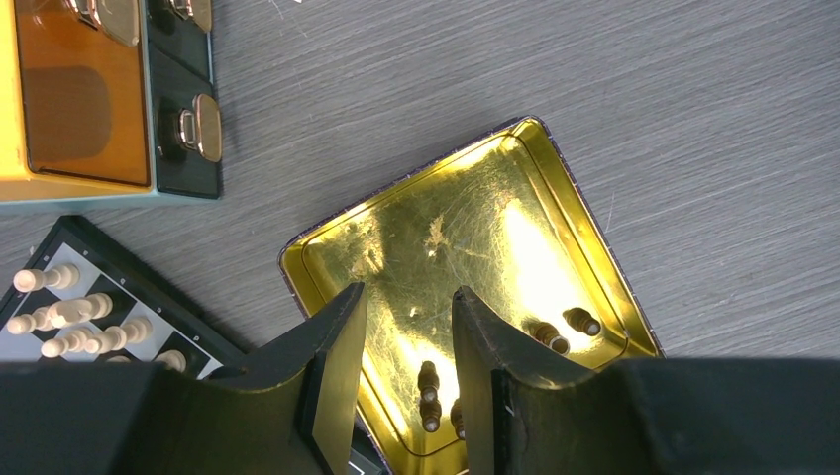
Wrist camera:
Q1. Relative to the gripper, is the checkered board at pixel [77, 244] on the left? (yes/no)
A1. Yes

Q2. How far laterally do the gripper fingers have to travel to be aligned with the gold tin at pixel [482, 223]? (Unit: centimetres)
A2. 4.9 centimetres right

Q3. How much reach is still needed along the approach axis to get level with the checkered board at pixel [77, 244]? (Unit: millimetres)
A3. 101 millimetres

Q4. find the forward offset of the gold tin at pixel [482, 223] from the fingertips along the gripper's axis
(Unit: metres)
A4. 0.113 metres

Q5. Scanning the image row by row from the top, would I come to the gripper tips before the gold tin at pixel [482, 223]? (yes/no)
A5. No

